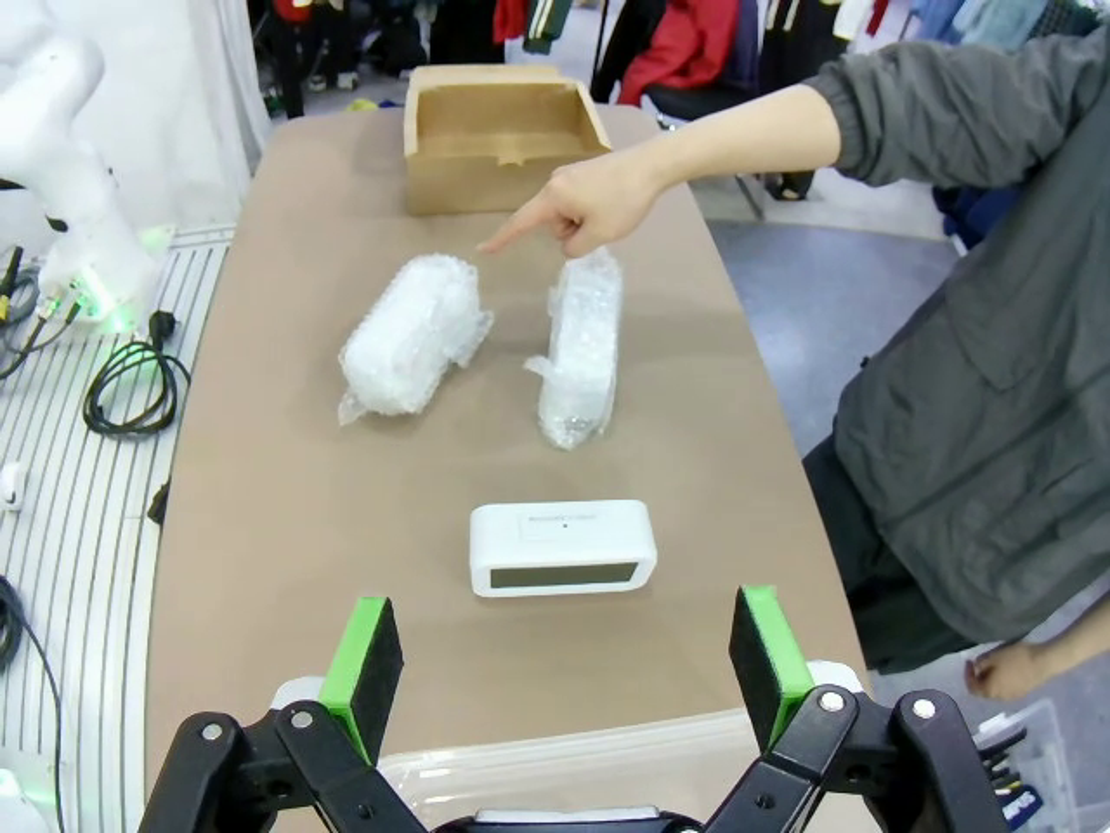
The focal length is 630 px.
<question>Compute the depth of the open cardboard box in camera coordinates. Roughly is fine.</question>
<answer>approx. 820 mm</answer>
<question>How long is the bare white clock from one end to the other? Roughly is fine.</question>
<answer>approx. 131 mm</answer>
